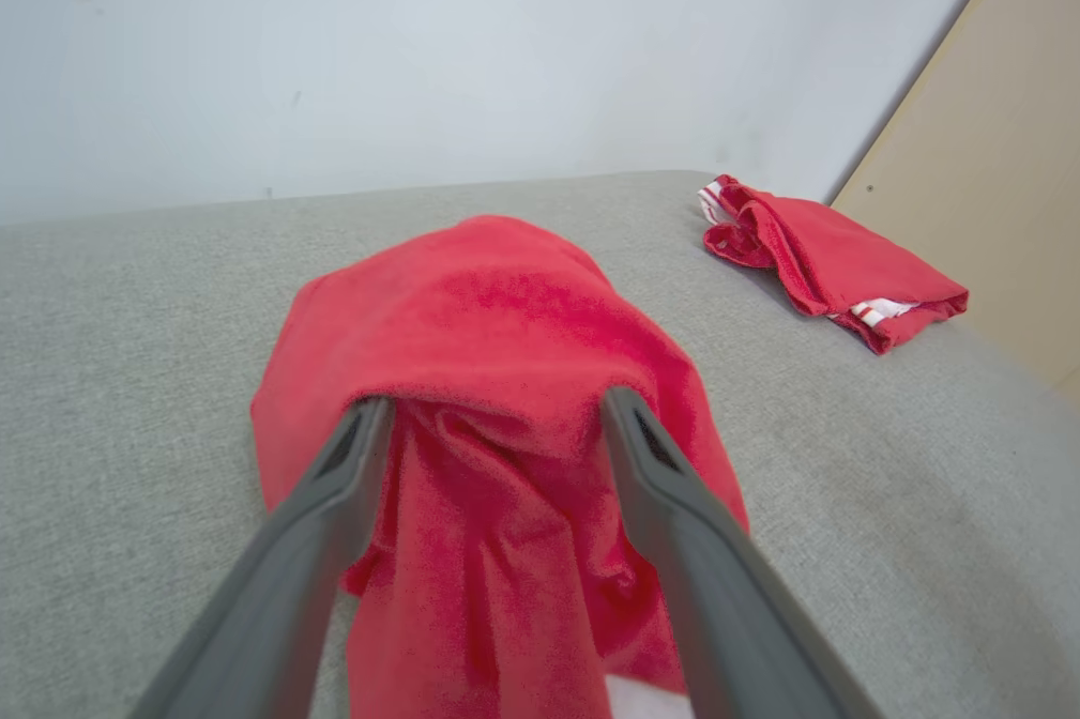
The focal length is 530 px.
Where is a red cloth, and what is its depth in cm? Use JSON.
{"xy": [486, 297], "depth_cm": 11.6}
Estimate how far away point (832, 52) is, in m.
0.869
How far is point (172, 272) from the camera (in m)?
0.248
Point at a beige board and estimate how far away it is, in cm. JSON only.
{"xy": [1030, 169], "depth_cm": 90.8}
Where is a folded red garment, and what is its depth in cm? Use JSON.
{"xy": [828, 258], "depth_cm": 37.5}
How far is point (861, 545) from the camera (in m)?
0.211
